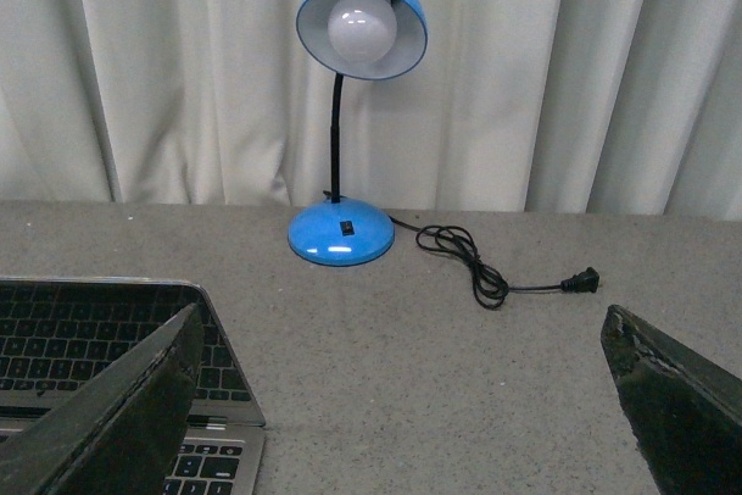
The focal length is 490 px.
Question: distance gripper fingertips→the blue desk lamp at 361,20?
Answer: 0.363m

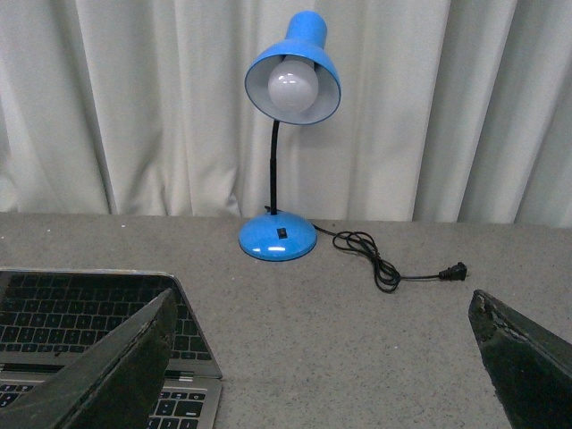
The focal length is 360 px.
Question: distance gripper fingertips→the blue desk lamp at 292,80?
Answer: 0.362m

